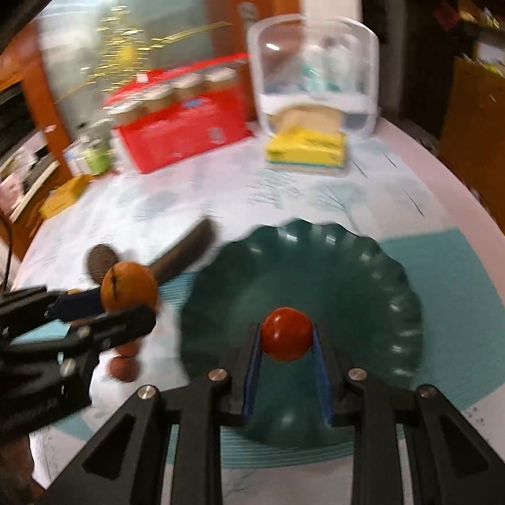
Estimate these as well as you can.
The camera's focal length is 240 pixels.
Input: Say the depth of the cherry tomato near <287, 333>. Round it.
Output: 11 centimetres
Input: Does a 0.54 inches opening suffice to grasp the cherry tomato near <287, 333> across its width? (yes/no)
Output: no
